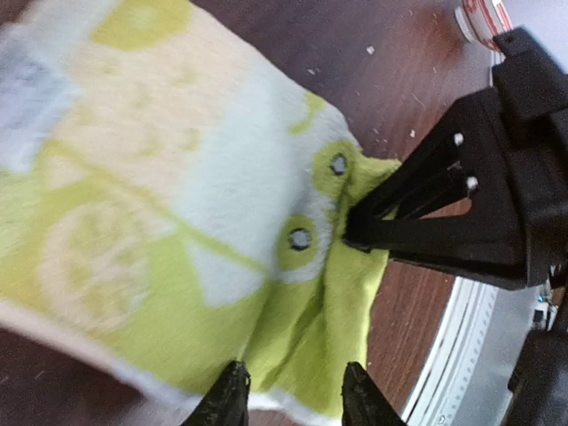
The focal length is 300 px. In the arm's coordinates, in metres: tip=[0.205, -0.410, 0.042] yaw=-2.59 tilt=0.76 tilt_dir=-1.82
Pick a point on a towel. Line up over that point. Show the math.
Towel: at (172, 225)
Spot straight below the gripper: (266, 359)
Error right in the picture ≈ -0.036 m
Error up in the picture ≈ 0.052 m
Picture right, in the arm's axes = (cos(yaw), sin(yaw)) = (cos(-2.59), sin(-2.59)) = (-0.852, -0.524)
Picture up, in the arm's axes = (-sin(yaw), cos(yaw)) = (0.524, -0.852)
Move = error right × picture right + error up × picture up = -0.036 × (-0.852, -0.524) + 0.052 × (0.524, -0.852) = (0.058, -0.025) m
Goal = tip + move = (0.205, -0.410) + (0.058, -0.025) = (0.263, -0.435) m
Distance to move = √(0.058² + (-0.025)²) = 0.063 m
Lined up before moving (within 0.02 m)? 0.063 ≥ 0.02, so no
